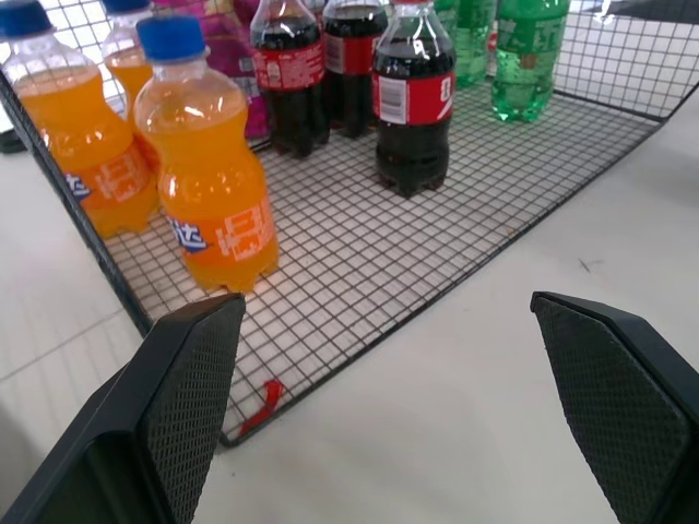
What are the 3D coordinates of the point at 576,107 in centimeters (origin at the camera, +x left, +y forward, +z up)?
(-24.2, 45.2, 16.8)

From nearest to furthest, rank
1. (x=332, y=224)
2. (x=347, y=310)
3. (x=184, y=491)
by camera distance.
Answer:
(x=184, y=491), (x=347, y=310), (x=332, y=224)

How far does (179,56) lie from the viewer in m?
0.20

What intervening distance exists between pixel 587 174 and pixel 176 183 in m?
0.32

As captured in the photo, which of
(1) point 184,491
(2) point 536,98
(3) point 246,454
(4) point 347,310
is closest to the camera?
(1) point 184,491

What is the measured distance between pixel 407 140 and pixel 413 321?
13.9 centimetres

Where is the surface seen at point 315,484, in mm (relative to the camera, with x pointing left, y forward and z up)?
(15, 188, -96)

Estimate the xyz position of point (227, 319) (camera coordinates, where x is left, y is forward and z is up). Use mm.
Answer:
(26, 94, -12)

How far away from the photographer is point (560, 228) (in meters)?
0.31

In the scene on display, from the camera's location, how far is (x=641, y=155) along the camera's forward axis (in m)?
0.38

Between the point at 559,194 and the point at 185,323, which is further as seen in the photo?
the point at 559,194

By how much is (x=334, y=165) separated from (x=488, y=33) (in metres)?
0.25

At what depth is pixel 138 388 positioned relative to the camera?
0.06 meters

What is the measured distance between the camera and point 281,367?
238 mm

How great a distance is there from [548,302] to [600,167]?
12.92 inches

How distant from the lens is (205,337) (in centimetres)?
8.0

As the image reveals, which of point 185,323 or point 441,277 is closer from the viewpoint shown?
point 185,323

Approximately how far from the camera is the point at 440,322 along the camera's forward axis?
25.2cm

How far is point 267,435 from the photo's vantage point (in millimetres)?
208

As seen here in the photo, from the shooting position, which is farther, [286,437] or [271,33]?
[271,33]

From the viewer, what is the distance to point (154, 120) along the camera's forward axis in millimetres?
209

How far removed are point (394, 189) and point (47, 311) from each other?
269mm
